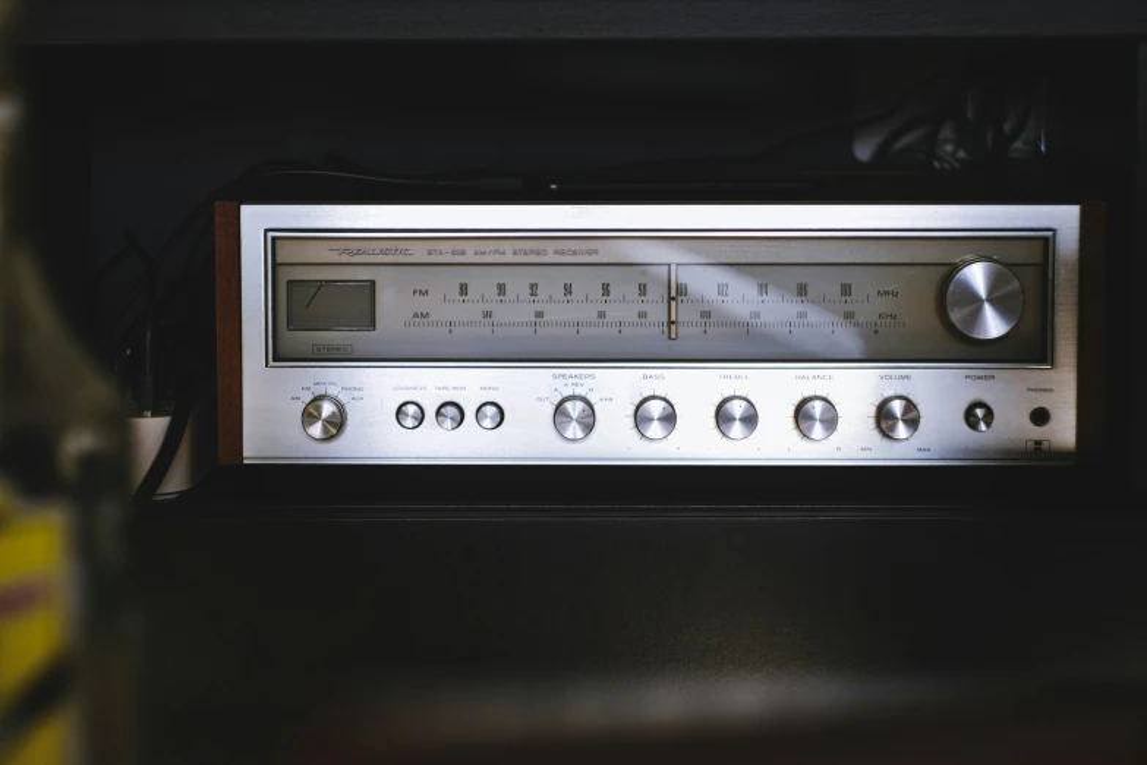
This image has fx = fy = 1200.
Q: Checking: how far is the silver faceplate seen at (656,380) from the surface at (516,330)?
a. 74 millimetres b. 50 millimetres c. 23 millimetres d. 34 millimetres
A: a
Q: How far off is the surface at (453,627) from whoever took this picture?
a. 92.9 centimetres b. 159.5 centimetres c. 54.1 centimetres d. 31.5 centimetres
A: c
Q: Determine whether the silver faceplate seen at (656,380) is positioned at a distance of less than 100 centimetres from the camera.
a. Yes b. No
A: a
